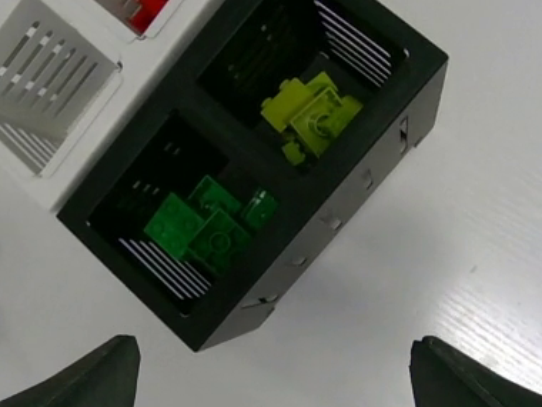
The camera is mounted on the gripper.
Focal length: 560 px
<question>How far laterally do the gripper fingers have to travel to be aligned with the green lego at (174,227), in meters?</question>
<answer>0.064 metres left.</answer>
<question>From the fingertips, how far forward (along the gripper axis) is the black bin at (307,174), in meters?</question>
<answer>0.129 metres.</answer>
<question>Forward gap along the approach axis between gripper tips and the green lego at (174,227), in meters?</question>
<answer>0.165 metres.</answer>
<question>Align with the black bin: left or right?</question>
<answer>Right.</answer>
